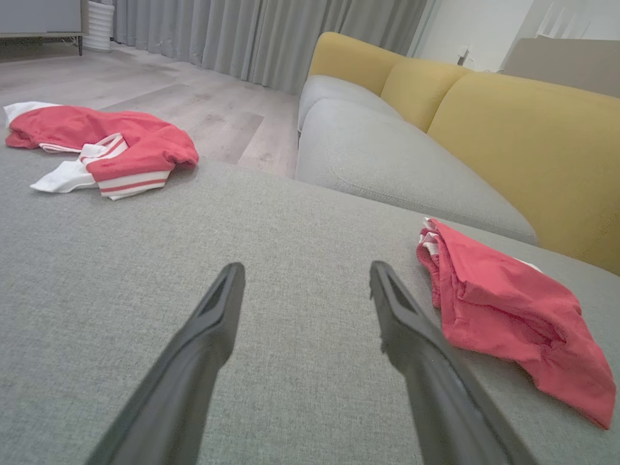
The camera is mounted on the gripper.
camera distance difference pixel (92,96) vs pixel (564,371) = 1.4 metres
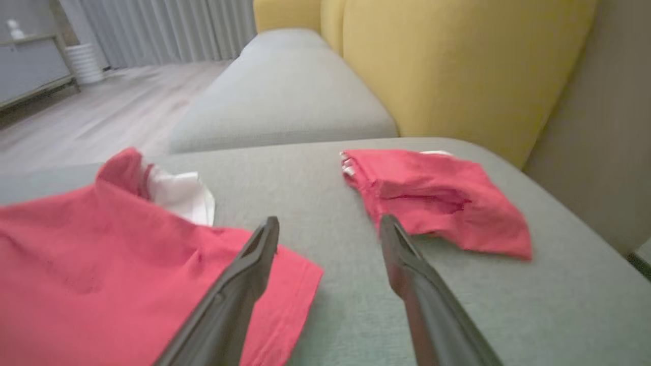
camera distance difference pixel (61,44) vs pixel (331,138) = 1.5 metres
